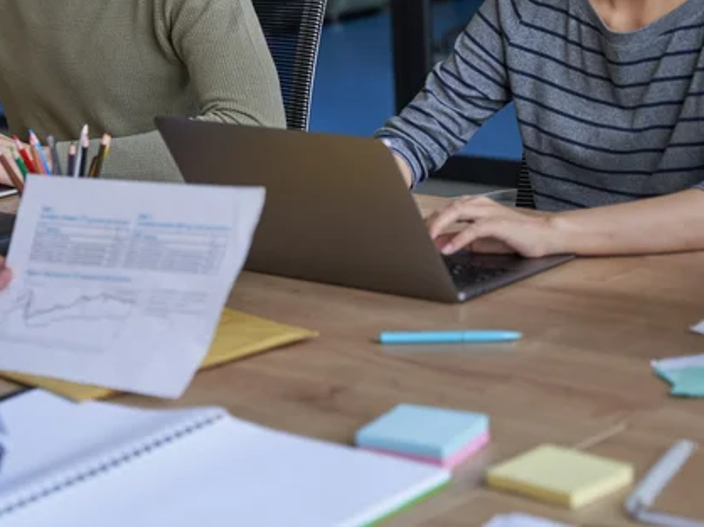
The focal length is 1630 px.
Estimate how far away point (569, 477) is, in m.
1.114
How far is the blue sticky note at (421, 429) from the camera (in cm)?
119.6
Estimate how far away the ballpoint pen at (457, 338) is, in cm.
143.1
